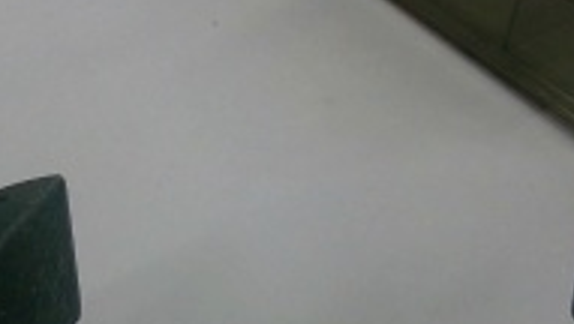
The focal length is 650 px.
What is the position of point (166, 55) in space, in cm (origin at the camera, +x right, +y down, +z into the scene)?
(-3.9, -3.4, 21.6)

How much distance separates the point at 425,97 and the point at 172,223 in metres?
0.09

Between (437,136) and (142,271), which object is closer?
(142,271)

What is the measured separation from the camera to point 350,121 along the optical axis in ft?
0.63

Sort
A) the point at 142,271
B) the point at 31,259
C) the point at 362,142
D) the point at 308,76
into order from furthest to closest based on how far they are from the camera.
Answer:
the point at 308,76 > the point at 362,142 > the point at 142,271 > the point at 31,259

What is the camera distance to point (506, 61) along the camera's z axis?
0.20 meters

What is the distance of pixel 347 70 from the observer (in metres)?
0.21

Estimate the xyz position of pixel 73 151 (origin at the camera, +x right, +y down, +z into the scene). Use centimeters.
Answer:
(-6.0, -0.3, 18.5)

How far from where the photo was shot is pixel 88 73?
0.688 ft

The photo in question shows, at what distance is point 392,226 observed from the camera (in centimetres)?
16.5

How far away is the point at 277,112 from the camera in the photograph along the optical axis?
0.643 ft

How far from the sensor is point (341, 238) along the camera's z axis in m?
0.16

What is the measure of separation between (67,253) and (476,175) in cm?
11.5

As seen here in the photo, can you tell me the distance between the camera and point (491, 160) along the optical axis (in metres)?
0.18

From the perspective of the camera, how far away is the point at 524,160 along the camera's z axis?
0.18m

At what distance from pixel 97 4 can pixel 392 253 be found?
145 mm

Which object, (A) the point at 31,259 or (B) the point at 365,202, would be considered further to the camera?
(B) the point at 365,202

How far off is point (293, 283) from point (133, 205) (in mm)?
48

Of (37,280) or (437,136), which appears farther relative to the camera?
(437,136)

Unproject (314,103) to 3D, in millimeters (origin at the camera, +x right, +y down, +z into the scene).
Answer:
(8, -17, 199)

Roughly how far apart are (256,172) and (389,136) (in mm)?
40

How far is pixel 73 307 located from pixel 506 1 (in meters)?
0.15

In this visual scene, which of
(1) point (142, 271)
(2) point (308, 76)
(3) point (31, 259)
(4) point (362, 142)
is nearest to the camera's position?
(3) point (31, 259)
